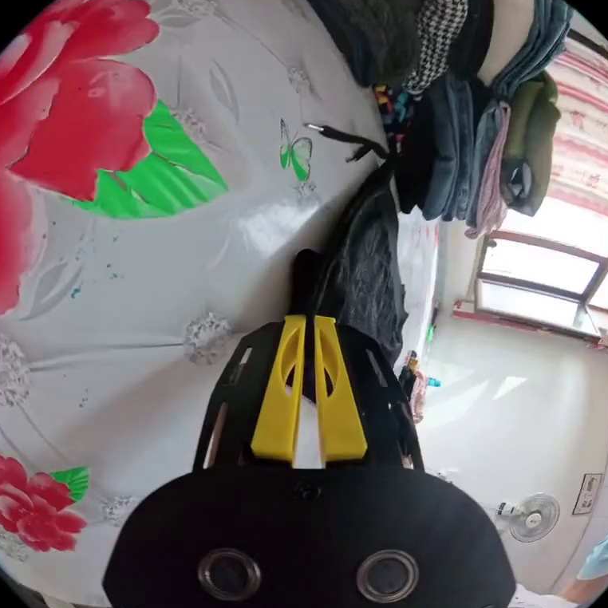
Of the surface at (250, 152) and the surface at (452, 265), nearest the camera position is the surface at (250, 152).
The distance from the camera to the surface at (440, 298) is 203.3 cm.
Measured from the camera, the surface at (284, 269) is 16.5 cm away.
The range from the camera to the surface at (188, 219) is 10.0 cm.
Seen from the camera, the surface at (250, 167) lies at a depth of 12.3 cm.
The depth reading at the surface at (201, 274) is 11.2 cm.
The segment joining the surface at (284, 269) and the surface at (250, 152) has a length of 8.4 cm.
